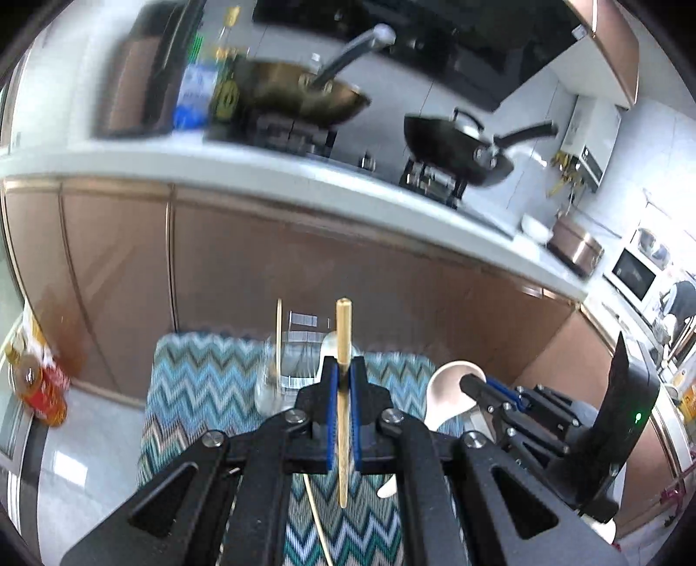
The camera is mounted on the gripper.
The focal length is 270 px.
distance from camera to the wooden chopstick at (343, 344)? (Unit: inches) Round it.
Approx. 5 inches.
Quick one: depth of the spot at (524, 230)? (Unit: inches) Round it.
Approx. 41 inches.
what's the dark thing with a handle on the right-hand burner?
A black wok with a lid
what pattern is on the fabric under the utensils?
Zigzag chevron stripes
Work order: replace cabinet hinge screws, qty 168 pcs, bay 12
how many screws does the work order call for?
It calls for 168 pcs.
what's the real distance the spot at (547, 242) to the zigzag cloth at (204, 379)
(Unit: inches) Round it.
Approx. 59 inches.
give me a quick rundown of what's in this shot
A robot gripper holds a wooden stick upright in a kitchen, with pans on the stove along the counter and some utensils on a patterned cloth below.
